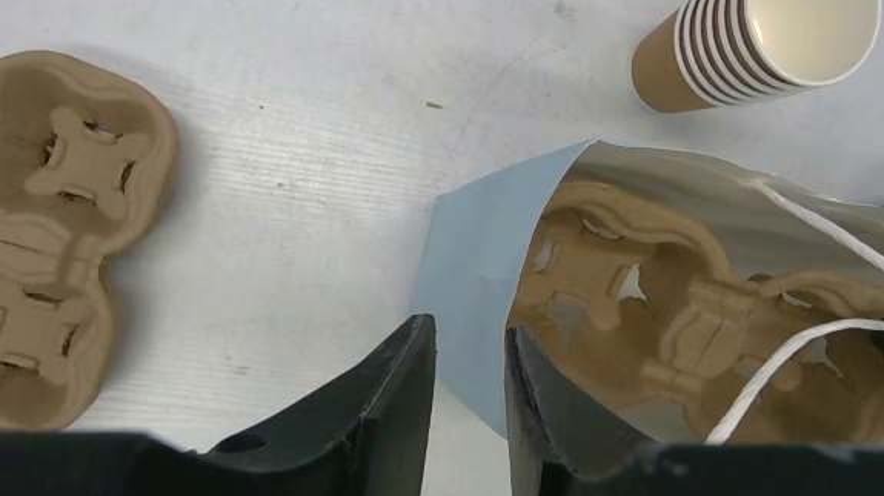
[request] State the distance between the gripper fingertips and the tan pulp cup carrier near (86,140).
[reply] 0.340 meters
